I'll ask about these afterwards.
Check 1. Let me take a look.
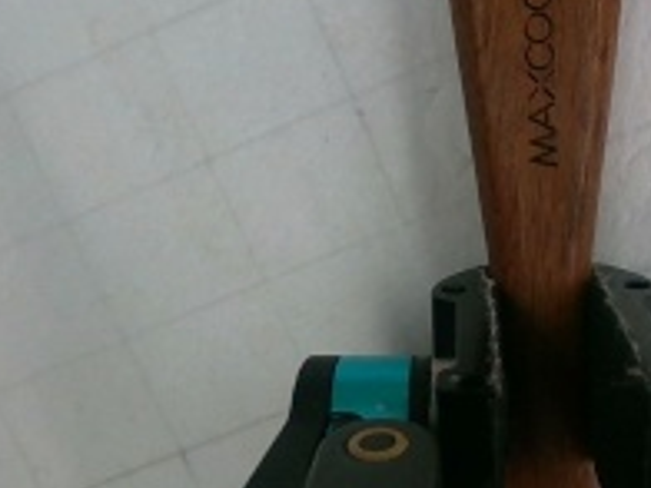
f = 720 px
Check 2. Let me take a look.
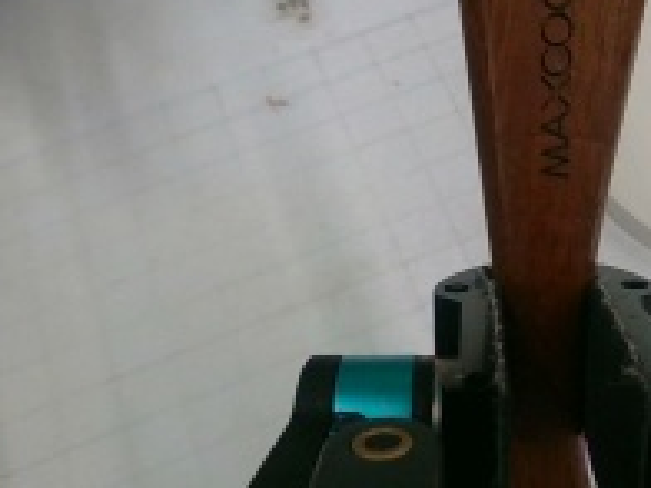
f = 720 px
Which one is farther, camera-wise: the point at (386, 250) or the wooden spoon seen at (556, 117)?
point at (386, 250)
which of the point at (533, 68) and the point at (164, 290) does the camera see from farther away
point at (164, 290)
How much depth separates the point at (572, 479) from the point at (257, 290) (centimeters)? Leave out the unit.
18.6
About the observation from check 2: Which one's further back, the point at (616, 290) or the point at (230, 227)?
point at (230, 227)
